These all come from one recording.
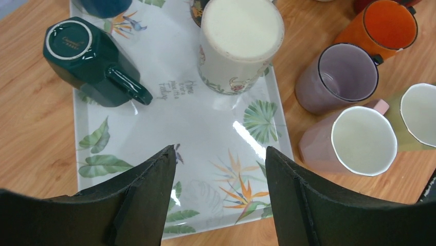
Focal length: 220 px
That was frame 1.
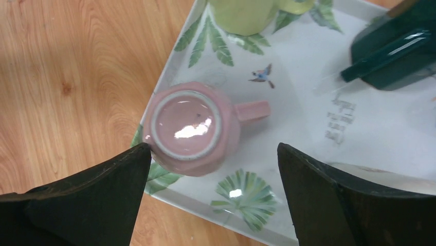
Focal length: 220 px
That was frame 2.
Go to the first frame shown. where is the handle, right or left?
left
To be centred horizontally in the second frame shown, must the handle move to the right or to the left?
left
